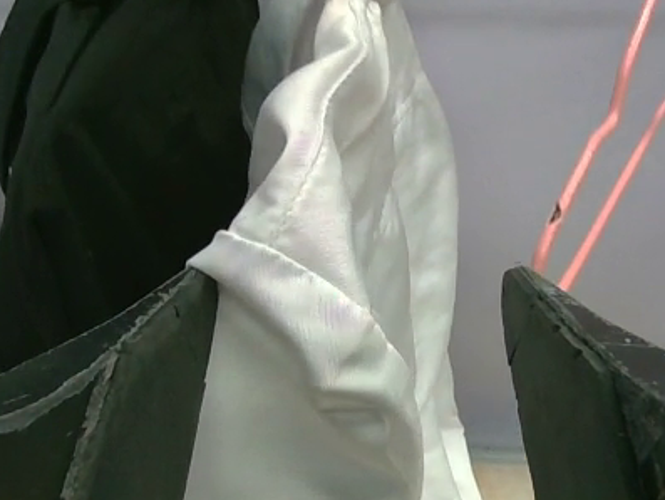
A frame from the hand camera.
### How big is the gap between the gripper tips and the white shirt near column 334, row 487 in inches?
2.0

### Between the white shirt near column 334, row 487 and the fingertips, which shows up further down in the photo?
the white shirt near column 334, row 487

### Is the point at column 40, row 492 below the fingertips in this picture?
yes

